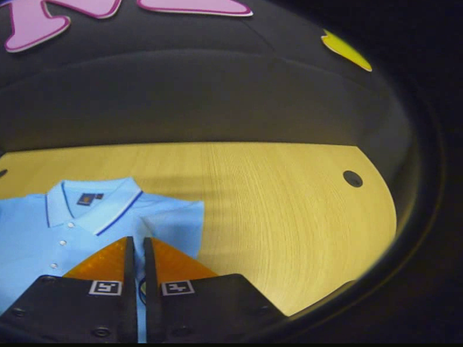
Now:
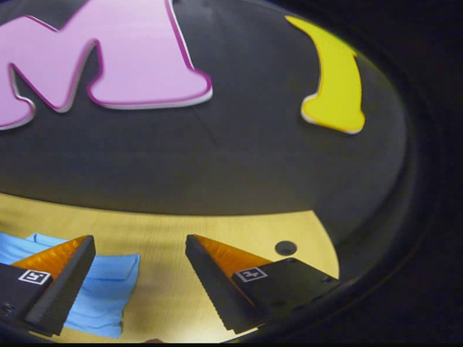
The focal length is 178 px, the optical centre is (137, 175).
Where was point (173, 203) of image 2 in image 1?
[227, 123]
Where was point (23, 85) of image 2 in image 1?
[58, 8]
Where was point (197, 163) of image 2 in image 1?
[251, 73]
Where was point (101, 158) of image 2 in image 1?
[149, 65]
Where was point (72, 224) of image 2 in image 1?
[105, 165]
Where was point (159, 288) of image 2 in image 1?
[239, 223]
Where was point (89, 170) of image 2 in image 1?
[132, 84]
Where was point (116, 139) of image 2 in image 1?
[168, 43]
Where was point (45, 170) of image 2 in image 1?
[74, 96]
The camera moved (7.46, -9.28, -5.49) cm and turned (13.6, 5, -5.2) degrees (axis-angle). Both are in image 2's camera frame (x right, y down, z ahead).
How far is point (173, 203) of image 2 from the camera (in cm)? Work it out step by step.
Same point in image 1: (227, 123)
Lens distortion: too large to triangulate
Estimated depth ≈ 37.7 cm
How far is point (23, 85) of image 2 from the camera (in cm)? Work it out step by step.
Same point in image 1: (58, 8)
Lens distortion: too large to triangulate
Estimated depth ≈ 18.6 cm
